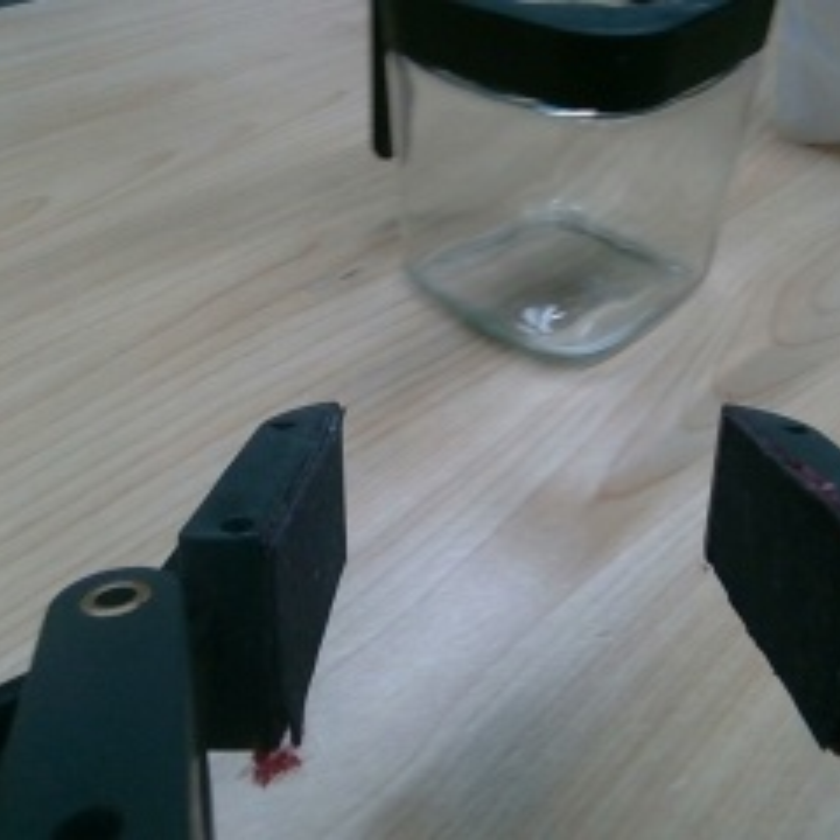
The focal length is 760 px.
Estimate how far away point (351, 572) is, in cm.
15.1
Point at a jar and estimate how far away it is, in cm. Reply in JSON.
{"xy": [561, 110], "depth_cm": 14.9}
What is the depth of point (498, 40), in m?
0.148
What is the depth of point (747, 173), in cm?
27.5
